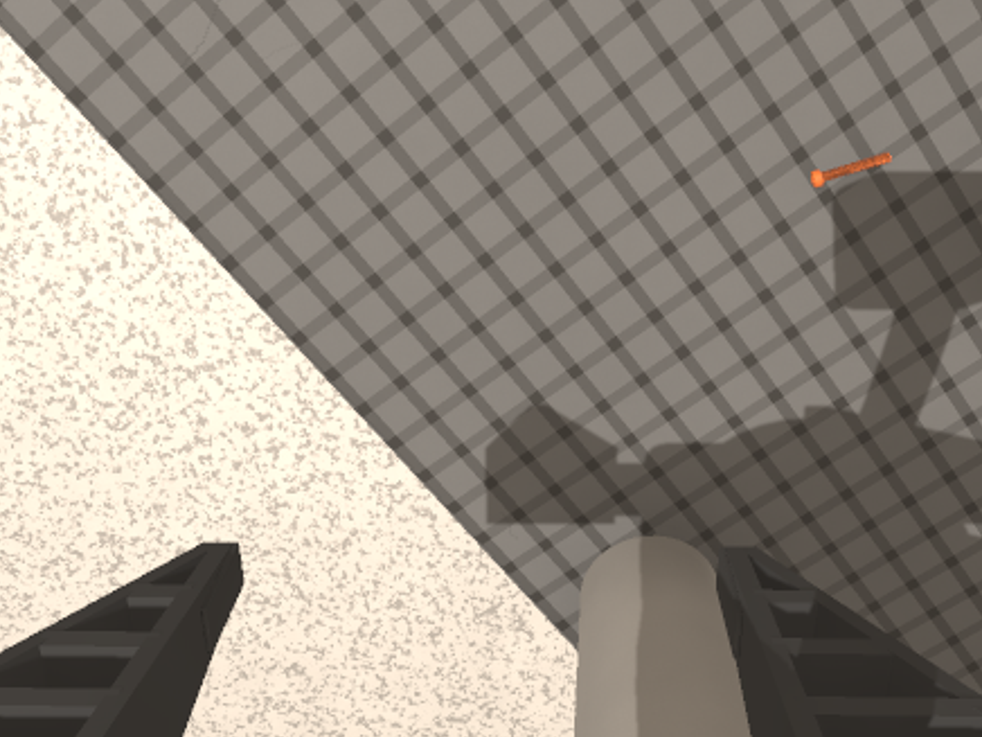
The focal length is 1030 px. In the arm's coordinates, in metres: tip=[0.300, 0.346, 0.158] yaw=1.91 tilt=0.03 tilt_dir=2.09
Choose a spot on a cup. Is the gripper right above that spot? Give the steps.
Cup: pixel (661, 733)
Going straight down, the gripper lands at: (494, 258)
Gap right in the picture ≈ 0.038 m
Gap up in the picture ≈ -0.087 m
Picture right, in the arm's axes = (cos(yaw), sin(yaw)) = (cos(1.91), sin(1.91)) = (-0.333, 0.943)
Picture up, in the arm's axes = (-sin(yaw), cos(yaw)) = (-0.943, -0.333)
Move = gap right × picture right + gap up × picture up = 0.038 × (-0.333, 0.943) + (-0.087) × (-0.943, -0.333) = (0.069, 0.065) m
Goal = tip + move = (0.300, 0.346) + (0.069, 0.065) = (0.369, 0.411) m
Distance to move = √(0.069² + 0.065²) = 0.095 m
Lined up (within 0.02 m)? 0.095 ≥ 0.02, so no
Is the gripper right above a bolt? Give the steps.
Bolt: pixel (850, 167)
Going straight down, the gripper lands at: (494, 258)
Gap right in the picture ≈ 0.097 m
Gap up in the picture ≈ 0.025 m
Picture right, in the arm's axes = (cos(yaw), sin(yaw)) = (cos(1.91), sin(1.91)) = (-0.333, 0.943)
Picture up, in the arm's axes = (-sin(yaw), cos(yaw)) = (-0.943, -0.333)
Move = gap right × picture right + gap up × picture up = 0.097 × (-0.333, 0.943) + 0.025 × (-0.943, -0.333) = (-0.056, 0.083) m
Goal = tip + move = (0.300, 0.346) + (-0.056, 0.083) = (0.244, 0.429) m
Distance to move = √((-0.056)² + 0.083²) = 0.100 m
Lined up (within 0.02 m)? 0.100 ≥ 0.02, so no
